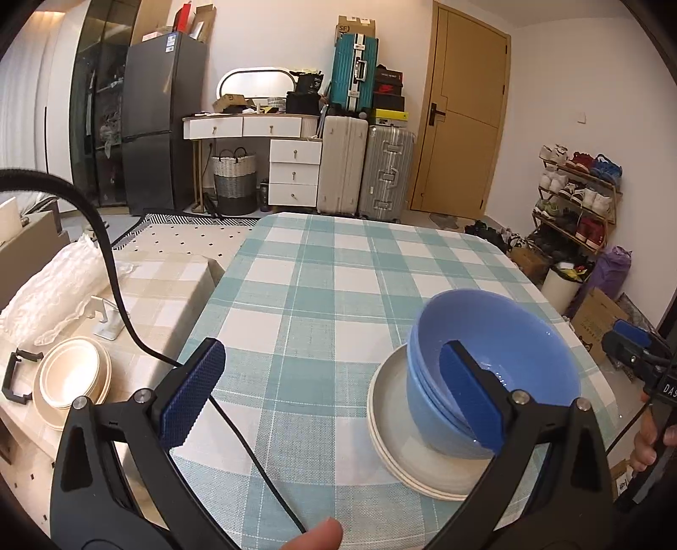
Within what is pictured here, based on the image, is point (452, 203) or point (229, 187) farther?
point (452, 203)

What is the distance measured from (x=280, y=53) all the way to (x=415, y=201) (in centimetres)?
256.7

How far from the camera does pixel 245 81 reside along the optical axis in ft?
7.357

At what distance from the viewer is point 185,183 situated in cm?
241.8

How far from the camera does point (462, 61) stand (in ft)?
7.437

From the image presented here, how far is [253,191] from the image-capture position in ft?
8.800

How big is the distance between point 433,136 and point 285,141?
6.200 ft

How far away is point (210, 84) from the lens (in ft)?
7.282

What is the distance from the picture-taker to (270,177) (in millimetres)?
2521

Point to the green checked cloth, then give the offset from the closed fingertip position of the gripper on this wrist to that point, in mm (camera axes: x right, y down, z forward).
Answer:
(330,288), offset (2, 31, 392)

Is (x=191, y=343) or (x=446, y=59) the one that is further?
(x=446, y=59)

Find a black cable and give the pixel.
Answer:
[127,322]

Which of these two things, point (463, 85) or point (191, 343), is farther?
point (463, 85)

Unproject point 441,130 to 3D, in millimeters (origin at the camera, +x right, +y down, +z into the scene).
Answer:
(1451, -1635, 2777)

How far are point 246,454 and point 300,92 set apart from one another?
9.158ft

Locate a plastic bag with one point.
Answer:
(55, 292)

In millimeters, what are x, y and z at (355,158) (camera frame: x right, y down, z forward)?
(263, -1001, 2461)

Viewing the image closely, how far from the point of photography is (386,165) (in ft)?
8.036

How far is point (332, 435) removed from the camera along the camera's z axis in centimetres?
24.6

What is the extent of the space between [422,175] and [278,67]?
2.257 meters
